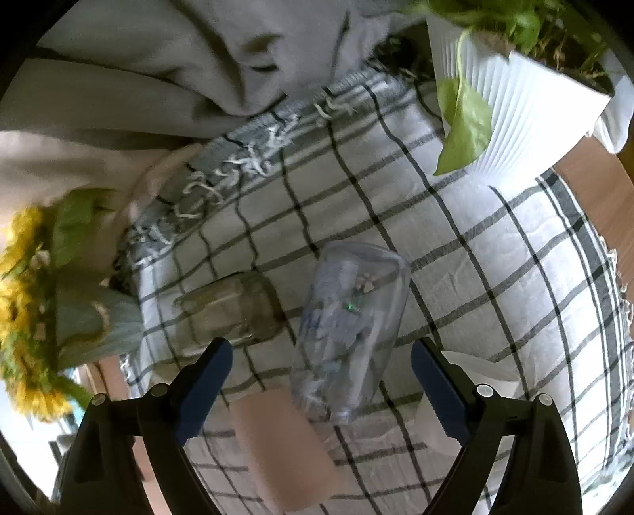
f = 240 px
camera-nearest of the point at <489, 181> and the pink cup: The pink cup
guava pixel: No guava in view
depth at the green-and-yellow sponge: No green-and-yellow sponge in this image
